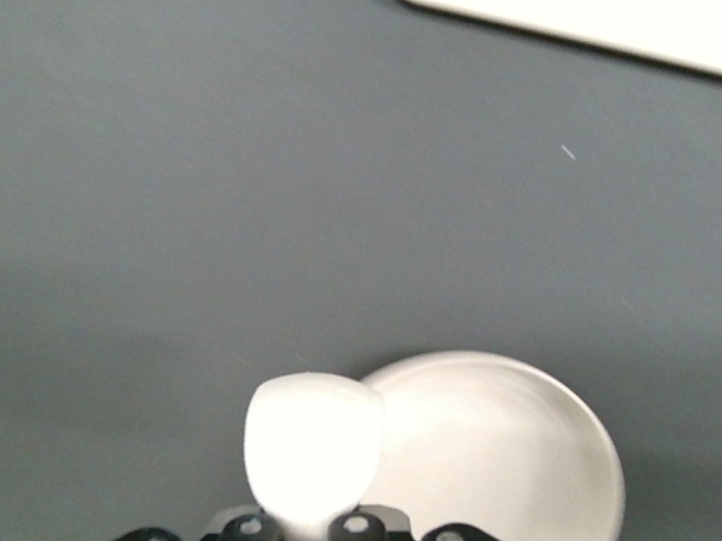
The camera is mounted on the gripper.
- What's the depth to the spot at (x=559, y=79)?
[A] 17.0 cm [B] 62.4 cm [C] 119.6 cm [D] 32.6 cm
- [D]
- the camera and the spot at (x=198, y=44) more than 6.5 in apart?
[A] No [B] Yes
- [B]
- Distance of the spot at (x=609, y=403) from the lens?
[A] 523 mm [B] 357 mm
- [B]
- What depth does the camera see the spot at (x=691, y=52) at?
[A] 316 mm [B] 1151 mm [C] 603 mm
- [A]
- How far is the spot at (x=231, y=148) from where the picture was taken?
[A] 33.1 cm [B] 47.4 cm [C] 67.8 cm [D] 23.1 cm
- [A]
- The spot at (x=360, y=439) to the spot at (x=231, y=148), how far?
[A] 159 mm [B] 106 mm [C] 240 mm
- [C]
